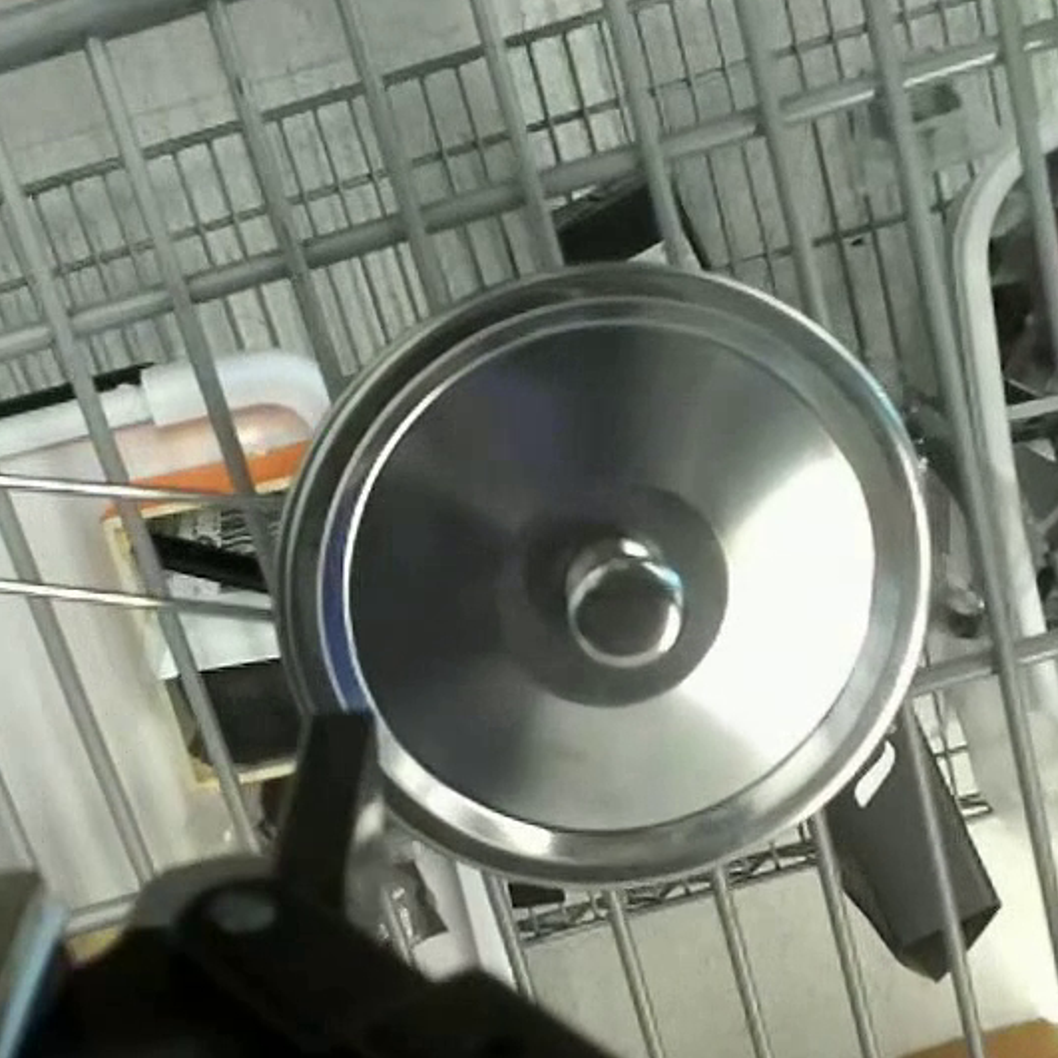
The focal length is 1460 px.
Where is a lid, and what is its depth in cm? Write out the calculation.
Position in the image: (604, 540)
Edge pixels: (421, 331), (808, 812)
Size in the image = sqrt((808 - 421)^2 + (812 - 331)^2) = 617 px
Actual size: about 9.7 cm
Depth = focal length * actual size / size in the image = 1460 * 9.7 / 617 = 23.0 cm
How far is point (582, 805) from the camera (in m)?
0.231
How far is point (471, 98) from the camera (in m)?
0.834
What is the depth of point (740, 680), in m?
0.230
